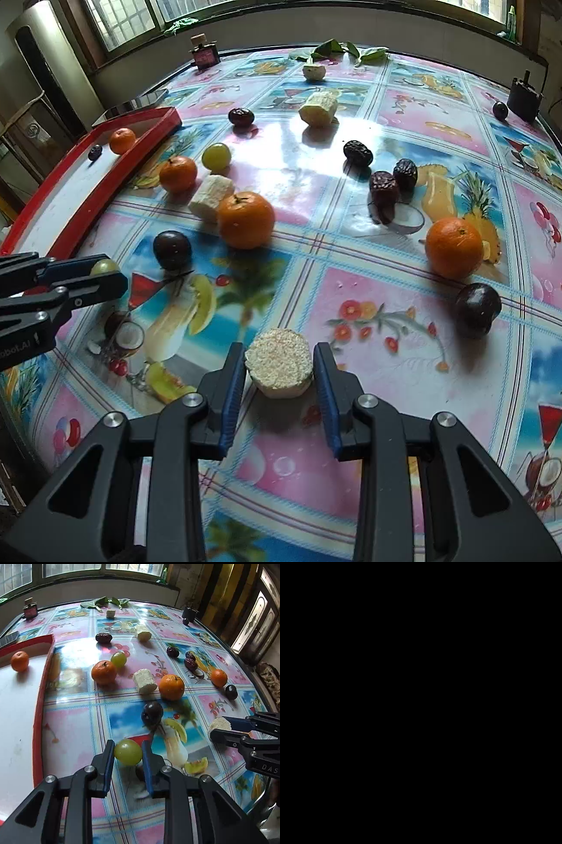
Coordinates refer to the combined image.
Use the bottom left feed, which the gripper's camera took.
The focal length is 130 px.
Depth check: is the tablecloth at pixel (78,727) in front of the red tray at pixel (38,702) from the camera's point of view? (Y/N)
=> N
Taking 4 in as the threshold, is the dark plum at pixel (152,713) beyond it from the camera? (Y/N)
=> Y
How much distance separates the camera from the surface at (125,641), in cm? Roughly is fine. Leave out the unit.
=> 25
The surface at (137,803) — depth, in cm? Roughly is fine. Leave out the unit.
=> 10
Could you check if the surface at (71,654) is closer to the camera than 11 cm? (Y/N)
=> N
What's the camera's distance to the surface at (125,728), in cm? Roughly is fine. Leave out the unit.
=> 15
